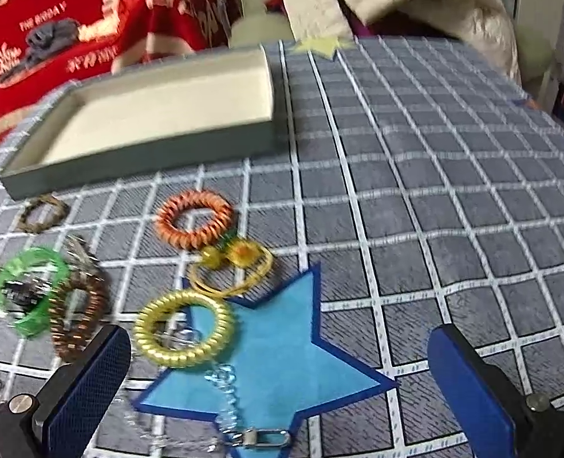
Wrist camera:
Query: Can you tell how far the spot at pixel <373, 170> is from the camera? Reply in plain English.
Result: Measured from the camera, the spot at pixel <373, 170> is 26.9 centimeters away.
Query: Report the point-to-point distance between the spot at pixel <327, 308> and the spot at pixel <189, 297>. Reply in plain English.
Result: The estimated distance from the spot at pixel <189, 297> to the spot at pixel <327, 308> is 8.0 centimeters.
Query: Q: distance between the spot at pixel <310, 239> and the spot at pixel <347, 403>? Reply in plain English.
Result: The distance of the spot at pixel <310, 239> from the spot at pixel <347, 403> is about 10.8 centimeters.
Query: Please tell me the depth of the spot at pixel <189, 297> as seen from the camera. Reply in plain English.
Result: The spot at pixel <189, 297> sits 19.9 centimeters from the camera.
